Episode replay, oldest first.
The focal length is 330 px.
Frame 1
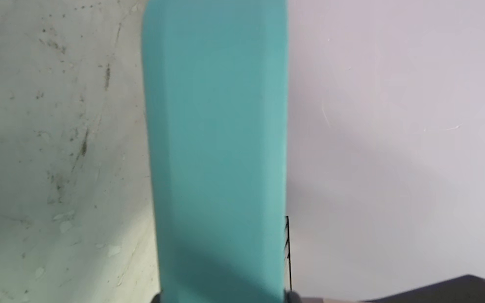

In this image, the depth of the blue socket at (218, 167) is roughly 7.1 cm.
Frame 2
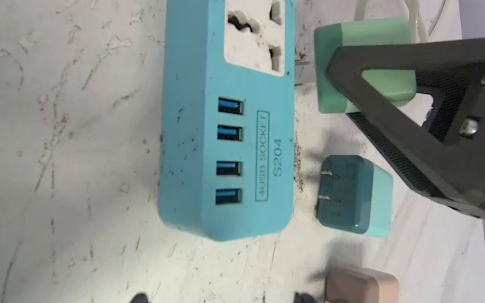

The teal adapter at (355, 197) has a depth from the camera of 19.2 cm.
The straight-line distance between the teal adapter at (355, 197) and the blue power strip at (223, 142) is 10.4 cm.
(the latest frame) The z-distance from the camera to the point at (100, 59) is 11.9 cm.
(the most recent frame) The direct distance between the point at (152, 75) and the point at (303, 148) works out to 10.4 cm.
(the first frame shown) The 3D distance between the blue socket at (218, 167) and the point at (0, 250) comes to 9.3 cm.
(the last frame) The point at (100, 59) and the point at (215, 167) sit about 5.7 cm from each other.
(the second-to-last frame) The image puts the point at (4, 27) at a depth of 11.0 cm.
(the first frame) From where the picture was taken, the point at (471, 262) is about 61.4 cm away.
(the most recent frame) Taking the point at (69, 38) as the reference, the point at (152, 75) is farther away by 2.2 cm.
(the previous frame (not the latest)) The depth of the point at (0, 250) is 11.2 cm.
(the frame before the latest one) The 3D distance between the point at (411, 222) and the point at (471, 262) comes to 11.8 cm.
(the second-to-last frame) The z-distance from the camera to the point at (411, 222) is 61.5 cm.
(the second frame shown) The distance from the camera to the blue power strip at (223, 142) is 12.1 cm.
